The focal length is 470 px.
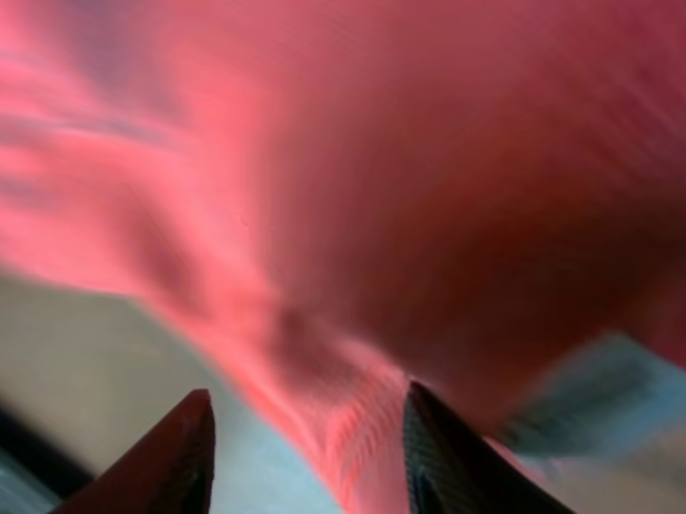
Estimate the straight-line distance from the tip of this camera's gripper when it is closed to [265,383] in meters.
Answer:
0.06

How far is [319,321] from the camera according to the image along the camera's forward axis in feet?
0.44

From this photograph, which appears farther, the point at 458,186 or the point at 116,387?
the point at 116,387

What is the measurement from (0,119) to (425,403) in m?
0.17

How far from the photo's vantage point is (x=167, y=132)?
129mm

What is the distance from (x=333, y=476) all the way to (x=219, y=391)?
1.95 inches

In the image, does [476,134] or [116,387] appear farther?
[116,387]

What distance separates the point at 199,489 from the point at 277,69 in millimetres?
92

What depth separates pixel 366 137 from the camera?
0.11 m

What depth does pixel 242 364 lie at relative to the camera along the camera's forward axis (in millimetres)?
154

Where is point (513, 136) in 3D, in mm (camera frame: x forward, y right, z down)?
(98, 35, -25)

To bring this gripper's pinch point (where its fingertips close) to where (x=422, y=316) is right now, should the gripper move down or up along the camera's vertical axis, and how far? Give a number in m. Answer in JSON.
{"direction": "up", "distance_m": 0.019}

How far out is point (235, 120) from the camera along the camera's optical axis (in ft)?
0.39

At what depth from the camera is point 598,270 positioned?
0.10 m

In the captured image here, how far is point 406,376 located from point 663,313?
61 millimetres

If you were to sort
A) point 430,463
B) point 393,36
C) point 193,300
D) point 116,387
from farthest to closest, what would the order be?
point 116,387 → point 193,300 → point 393,36 → point 430,463

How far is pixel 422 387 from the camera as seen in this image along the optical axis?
92 millimetres

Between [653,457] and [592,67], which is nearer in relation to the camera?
[592,67]

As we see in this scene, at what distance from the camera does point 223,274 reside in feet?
0.46

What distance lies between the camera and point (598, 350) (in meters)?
0.11

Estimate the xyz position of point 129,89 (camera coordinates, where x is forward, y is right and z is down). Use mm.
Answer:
(128, -61, -48)

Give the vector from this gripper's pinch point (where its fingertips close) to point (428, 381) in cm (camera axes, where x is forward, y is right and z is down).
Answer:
(3.5, 3.1, 0.0)

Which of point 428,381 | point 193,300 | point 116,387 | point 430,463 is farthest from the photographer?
point 116,387

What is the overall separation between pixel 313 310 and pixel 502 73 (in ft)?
0.25

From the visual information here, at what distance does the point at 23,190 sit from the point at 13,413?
0.474ft

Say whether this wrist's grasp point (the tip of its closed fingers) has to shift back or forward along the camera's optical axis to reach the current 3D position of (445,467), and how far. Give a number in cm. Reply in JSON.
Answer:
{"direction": "back", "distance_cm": 2.5}

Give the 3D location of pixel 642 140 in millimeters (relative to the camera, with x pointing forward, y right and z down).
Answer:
(91, 56, -22)
